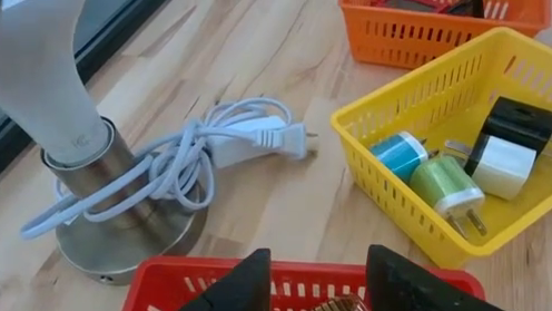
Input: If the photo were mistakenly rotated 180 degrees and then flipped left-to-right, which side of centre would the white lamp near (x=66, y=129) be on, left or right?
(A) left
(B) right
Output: (A)
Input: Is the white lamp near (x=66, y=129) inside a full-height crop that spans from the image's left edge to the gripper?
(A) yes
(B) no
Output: (A)
